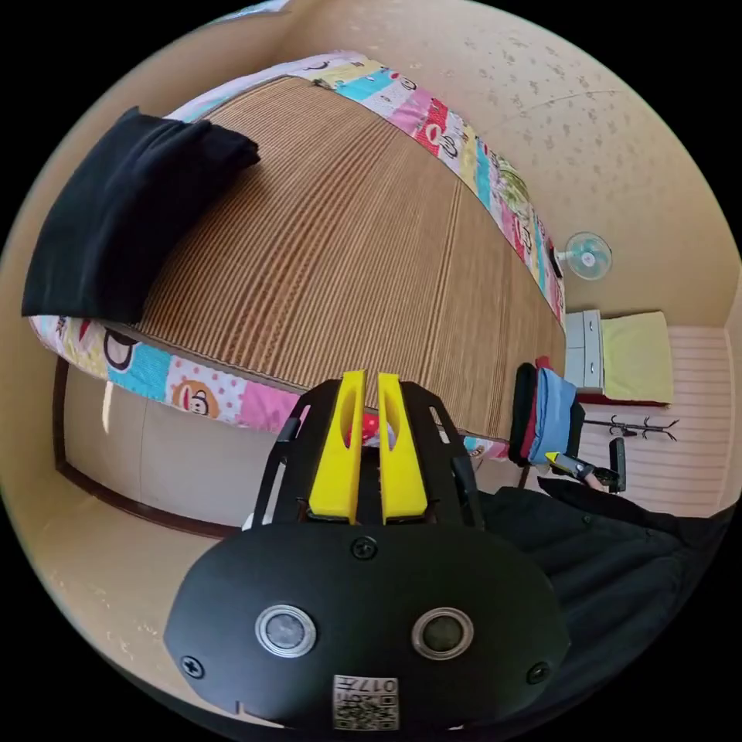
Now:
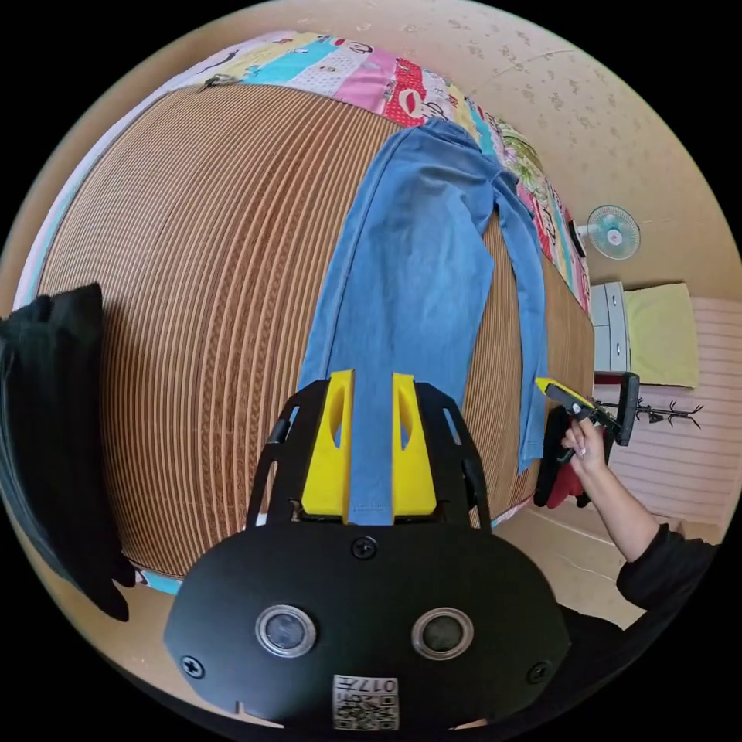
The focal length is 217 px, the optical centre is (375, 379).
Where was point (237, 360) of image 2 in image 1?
[319, 210]
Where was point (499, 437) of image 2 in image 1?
[471, 345]
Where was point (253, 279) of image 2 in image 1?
[336, 185]
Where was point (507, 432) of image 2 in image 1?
[477, 347]
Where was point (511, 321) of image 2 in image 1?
[479, 272]
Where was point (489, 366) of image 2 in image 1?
[461, 288]
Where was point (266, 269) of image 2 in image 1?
[342, 184]
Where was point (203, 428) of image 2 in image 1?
[287, 230]
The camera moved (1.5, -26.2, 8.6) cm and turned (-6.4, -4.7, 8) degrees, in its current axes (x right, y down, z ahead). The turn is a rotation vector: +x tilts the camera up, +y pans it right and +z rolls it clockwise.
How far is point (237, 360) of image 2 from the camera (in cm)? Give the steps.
Match in image 1: (319, 210)
Lens distortion: too large to triangulate
Estimated depth ≈ 16.4 cm
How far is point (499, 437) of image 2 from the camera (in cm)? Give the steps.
Match in image 1: (471, 345)
Lens distortion: too large to triangulate
Estimated depth ≈ 34.6 cm
